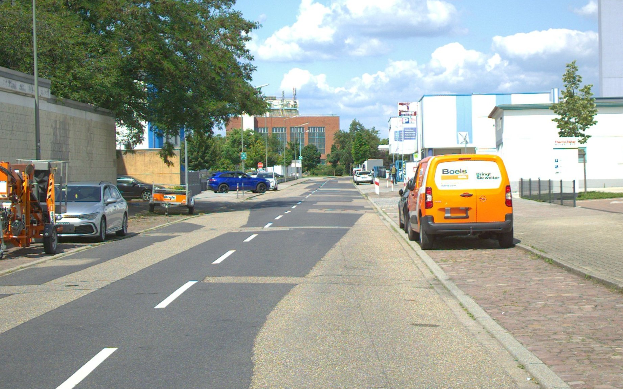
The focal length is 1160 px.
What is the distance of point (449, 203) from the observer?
22.1 m

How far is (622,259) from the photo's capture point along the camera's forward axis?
17741mm

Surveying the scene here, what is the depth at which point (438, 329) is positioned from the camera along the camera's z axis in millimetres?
12040

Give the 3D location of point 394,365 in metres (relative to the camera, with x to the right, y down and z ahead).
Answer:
(0.70, 1.43, 9.73)

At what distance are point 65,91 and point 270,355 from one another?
3004 cm

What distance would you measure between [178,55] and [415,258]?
989 inches

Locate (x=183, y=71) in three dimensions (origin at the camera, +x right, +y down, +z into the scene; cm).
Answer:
(-487, -466, 4396)

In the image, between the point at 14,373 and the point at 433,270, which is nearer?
the point at 14,373

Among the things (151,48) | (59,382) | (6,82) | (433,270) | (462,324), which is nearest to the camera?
(59,382)

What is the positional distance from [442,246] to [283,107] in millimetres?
28205

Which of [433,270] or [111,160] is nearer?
[433,270]

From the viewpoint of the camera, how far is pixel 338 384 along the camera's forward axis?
8.77 metres

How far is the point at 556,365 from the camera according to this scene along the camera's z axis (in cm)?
972

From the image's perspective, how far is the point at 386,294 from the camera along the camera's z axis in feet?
49.7

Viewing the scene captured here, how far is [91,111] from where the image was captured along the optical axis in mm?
41621

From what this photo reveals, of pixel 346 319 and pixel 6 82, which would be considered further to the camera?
pixel 6 82

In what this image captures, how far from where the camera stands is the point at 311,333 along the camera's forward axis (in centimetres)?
1150

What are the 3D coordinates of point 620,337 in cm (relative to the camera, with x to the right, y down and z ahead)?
(293, 135, 1096)

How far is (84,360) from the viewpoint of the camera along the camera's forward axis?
32.9 ft

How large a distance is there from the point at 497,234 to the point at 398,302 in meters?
9.22

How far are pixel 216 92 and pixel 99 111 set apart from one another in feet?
18.6

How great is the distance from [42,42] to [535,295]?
93.9 feet

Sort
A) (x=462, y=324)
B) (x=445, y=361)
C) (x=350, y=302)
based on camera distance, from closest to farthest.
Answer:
(x=445, y=361), (x=462, y=324), (x=350, y=302)
